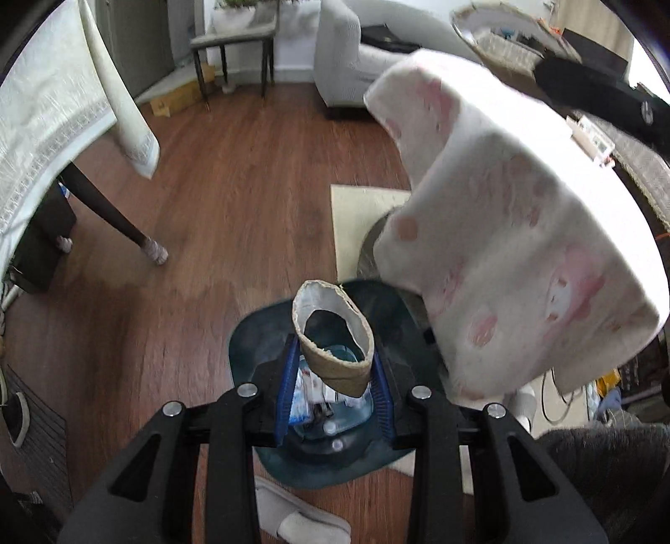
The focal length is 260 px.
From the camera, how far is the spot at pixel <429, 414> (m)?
The depth is 0.065 m.
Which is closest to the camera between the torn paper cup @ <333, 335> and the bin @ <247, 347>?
The bin, by the look of it.
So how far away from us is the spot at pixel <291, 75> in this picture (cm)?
Roughly 123.2 cm.
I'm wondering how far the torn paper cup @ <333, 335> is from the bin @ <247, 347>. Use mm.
My estimate is 213 mm.
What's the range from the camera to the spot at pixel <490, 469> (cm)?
4.4 cm.
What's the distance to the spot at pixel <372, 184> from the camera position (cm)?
The camera is 82.3 cm from the spot at pixel <372, 184>.
